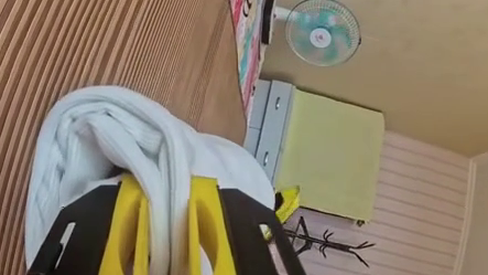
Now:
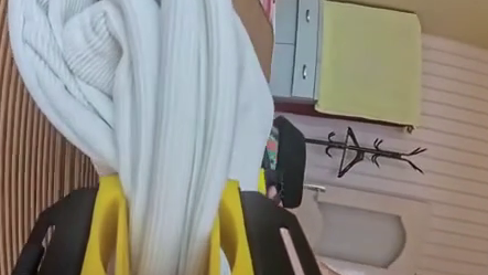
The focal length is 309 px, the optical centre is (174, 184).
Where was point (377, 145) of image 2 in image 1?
[326, 236]
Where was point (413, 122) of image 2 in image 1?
[365, 216]
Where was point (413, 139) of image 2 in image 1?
[362, 232]
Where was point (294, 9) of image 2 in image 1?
[266, 94]
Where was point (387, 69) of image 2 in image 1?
[346, 163]
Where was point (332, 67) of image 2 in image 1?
[293, 156]
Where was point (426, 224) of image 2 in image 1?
out of view
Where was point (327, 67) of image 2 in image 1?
[288, 156]
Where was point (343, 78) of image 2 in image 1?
[302, 168]
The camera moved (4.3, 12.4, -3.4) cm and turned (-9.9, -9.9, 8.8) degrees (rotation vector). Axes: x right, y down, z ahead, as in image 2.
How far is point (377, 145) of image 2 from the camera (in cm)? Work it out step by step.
Same point in image 1: (326, 236)
Lens distortion: too large to triangulate
Depth by eye ~ 241.5 cm
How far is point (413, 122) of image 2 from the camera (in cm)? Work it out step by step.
Same point in image 1: (365, 216)
Lens distortion: too large to triangulate
Depth by eye ~ 205.8 cm
